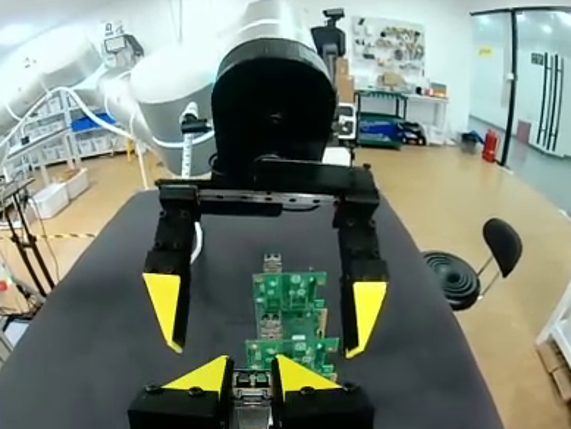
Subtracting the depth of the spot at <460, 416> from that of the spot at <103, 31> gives three hundred nine centimetres.
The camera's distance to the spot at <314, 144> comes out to eighteen centimetres.
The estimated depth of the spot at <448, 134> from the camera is four hundred twenty-five centimetres.
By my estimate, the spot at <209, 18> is three hundred forty-three centimetres from the camera.
